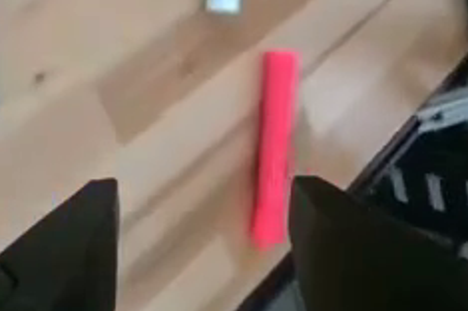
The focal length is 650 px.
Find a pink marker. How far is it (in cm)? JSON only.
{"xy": [269, 230], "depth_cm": 40.1}
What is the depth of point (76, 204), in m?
0.094
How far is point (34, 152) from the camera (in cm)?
30.4
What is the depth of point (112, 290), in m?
0.100
